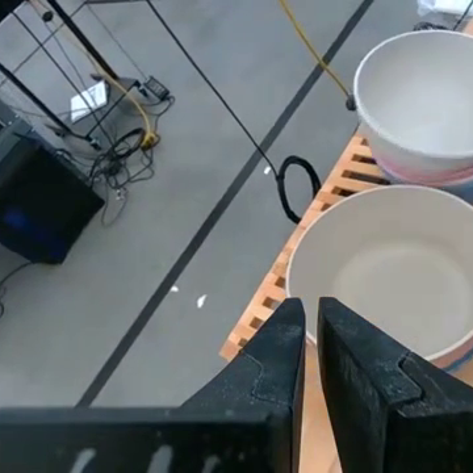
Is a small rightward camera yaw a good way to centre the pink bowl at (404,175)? Yes
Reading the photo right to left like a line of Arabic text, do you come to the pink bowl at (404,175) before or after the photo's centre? Before
